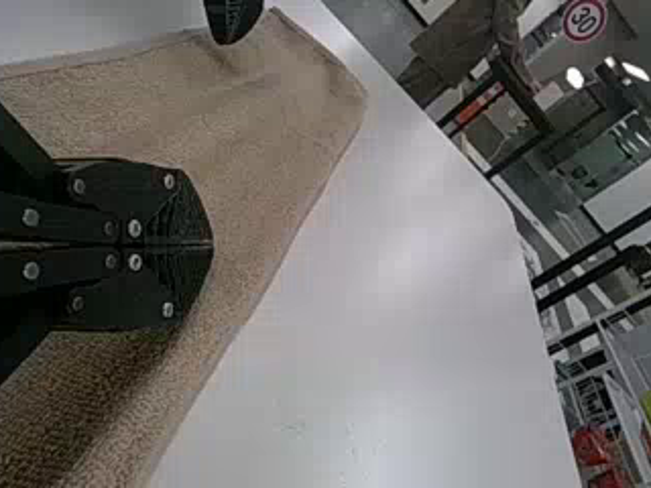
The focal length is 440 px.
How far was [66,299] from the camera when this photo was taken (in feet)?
0.442

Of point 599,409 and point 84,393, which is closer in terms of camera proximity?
point 84,393

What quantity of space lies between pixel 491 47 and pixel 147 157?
6.693 ft

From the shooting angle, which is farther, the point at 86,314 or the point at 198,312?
the point at 198,312

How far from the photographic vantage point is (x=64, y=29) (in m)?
0.265

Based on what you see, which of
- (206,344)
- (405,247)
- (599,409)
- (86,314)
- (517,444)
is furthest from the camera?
(599,409)

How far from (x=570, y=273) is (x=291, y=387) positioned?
5.394m

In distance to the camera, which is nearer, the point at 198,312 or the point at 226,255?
the point at 198,312

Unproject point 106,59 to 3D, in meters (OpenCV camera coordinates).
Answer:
(-0.126, -0.106, 0.264)

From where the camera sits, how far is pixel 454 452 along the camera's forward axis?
0.277 m

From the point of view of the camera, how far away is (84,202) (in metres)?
0.143

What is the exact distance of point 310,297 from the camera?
0.271 m

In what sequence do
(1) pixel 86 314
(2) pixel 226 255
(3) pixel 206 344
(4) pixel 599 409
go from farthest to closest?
(4) pixel 599 409
(2) pixel 226 255
(3) pixel 206 344
(1) pixel 86 314

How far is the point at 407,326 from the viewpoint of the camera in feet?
1.079

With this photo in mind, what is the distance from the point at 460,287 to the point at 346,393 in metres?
0.233

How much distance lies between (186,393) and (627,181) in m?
8.616

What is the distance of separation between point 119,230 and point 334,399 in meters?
0.140

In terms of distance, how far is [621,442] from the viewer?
1.620 meters

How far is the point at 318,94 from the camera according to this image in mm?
459

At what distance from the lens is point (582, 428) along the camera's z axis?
1.402m

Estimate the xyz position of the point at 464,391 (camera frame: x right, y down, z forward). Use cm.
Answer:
(10.6, 11.2, 32.8)

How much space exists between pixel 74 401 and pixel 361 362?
0.515ft

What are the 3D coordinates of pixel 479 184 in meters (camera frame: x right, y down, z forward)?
(0.278, -0.108, 0.776)
